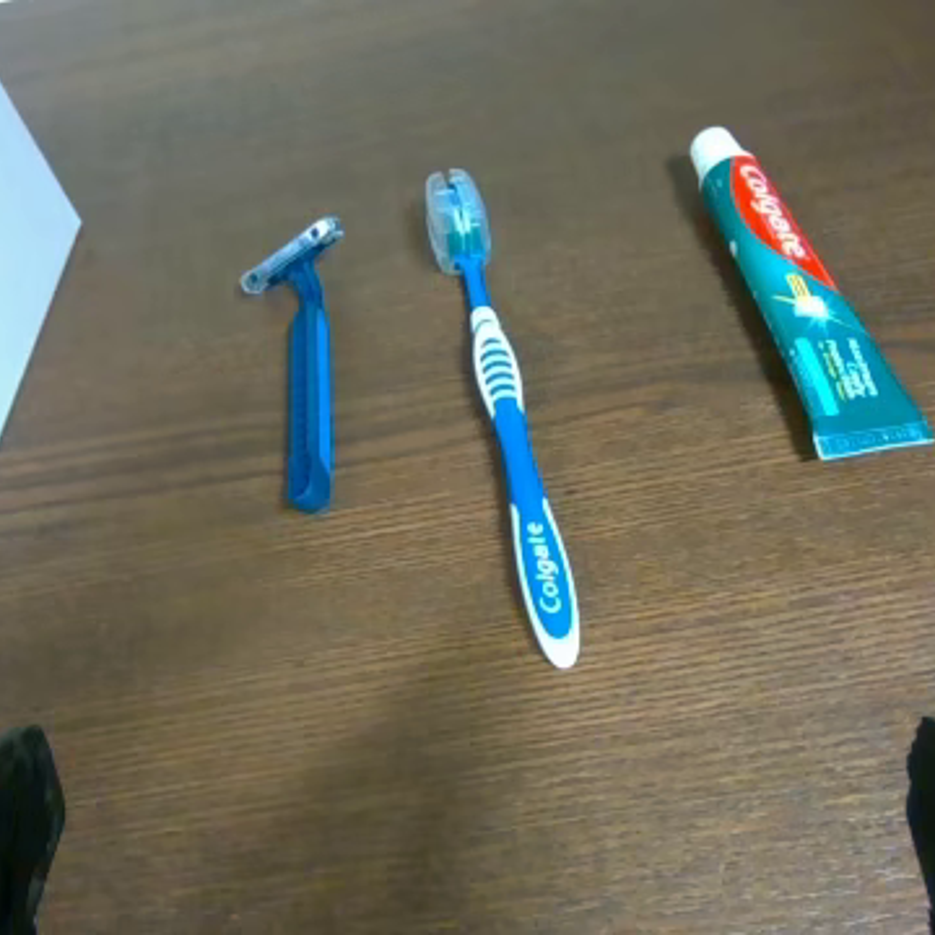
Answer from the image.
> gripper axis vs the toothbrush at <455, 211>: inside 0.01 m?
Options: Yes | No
No
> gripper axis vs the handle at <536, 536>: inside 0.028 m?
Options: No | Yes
No
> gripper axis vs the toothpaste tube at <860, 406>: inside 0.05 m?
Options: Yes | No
No
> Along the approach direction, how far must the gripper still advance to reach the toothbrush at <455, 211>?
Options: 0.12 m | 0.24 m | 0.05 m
0.24 m
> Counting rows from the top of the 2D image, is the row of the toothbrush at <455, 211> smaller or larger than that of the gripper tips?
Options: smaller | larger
smaller
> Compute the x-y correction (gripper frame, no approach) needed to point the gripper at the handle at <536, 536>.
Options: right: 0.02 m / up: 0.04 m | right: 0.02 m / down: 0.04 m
right: 0.02 m / down: 0.04 m
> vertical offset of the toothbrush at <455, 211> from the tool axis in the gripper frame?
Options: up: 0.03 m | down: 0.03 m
up: 0.03 m
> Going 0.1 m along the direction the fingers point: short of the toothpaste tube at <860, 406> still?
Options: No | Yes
Yes
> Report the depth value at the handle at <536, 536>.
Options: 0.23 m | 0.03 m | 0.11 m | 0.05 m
0.23 m
